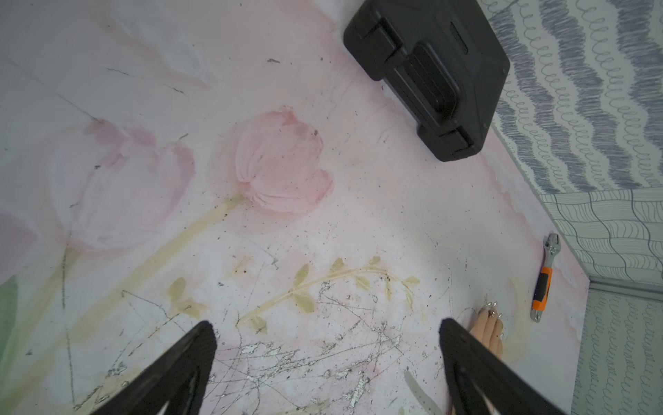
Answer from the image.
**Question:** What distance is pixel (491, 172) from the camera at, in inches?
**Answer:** 17.5 inches

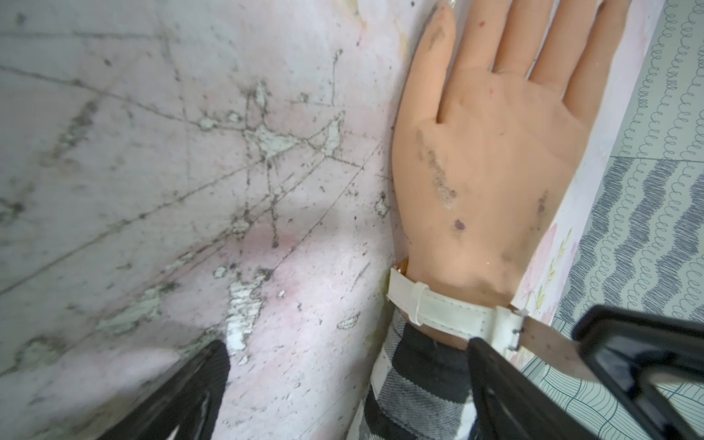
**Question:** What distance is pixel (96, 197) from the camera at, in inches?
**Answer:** 2.6 inches

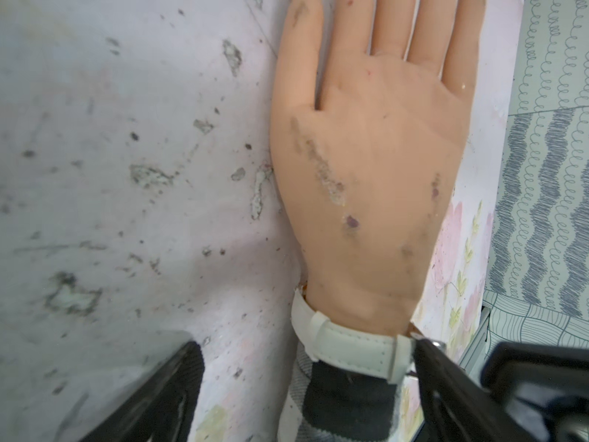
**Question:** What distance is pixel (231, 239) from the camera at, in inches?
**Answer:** 4.0 inches

